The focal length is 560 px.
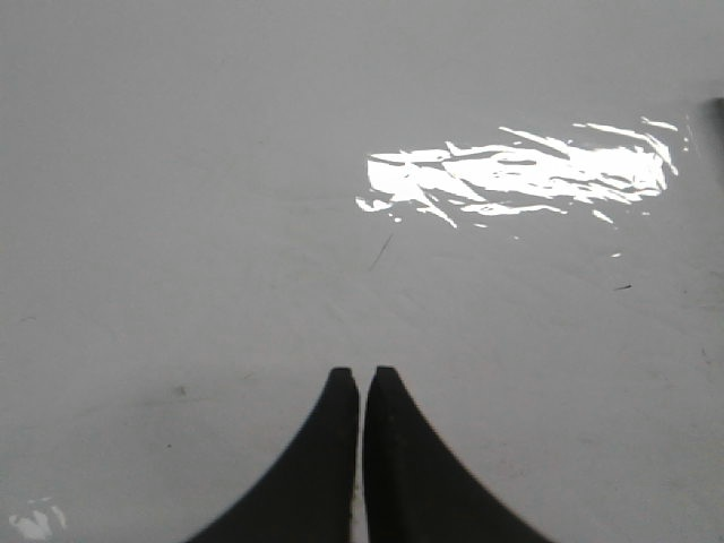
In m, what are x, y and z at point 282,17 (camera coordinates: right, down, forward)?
(-0.036, -0.102, 0.248)

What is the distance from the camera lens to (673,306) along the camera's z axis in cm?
20.3

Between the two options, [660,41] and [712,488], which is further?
[660,41]

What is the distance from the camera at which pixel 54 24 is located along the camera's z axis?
242 millimetres

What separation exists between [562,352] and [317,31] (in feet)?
0.55

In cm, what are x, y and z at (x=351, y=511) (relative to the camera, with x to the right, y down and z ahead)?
(-0.1, 3.1, 6.7)

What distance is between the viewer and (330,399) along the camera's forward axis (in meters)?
0.10

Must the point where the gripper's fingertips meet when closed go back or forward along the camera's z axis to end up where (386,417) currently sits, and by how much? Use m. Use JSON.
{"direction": "back", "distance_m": 0.025}

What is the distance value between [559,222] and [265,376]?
0.12 metres

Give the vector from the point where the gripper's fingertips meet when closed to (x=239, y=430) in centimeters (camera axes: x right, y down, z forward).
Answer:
(-4.0, 2.7, 6.9)

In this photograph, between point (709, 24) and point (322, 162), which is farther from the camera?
point (709, 24)

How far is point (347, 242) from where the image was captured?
211 mm

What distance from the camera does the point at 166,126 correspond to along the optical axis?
22.6 centimetres

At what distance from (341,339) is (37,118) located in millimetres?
152

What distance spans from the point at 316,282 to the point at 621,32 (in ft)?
0.57

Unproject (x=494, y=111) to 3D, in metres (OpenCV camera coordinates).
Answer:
(0.055, -0.057, 0.234)

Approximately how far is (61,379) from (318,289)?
0.300ft

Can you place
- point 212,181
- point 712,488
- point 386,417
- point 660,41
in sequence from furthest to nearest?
point 660,41 → point 212,181 → point 712,488 → point 386,417

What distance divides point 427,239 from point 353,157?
0.148 feet

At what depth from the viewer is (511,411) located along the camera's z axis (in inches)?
7.41

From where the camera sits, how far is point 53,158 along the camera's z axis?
0.22 metres

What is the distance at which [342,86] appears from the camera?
236mm

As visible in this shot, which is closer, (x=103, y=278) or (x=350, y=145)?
(x=103, y=278)

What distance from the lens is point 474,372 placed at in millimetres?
193

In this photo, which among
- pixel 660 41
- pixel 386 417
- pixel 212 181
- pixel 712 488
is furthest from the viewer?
pixel 660 41

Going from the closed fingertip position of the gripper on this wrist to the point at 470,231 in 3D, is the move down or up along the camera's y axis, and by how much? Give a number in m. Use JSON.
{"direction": "up", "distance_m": 0.040}

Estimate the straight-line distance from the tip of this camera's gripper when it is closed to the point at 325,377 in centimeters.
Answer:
7.8
